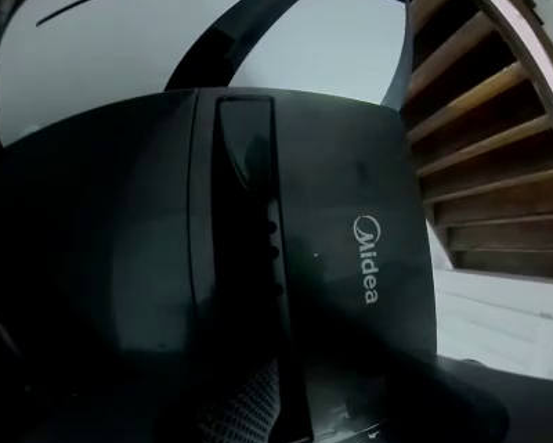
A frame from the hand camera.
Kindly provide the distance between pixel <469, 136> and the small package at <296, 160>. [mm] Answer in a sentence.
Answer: I'd need a view that shows the small package, and this one doesn't.
How far into the scene is pixel <476, 301>, counting from the camera? [mm] Tell me briefly.
Answer: Looks like 1237 millimetres.
Where in the image can you see the wooden stairs?
Answer: <485, 161>
Would pixel <483, 126> be more than 400 millimetres from the camera in this shot? Return a boolean.
Answer: true
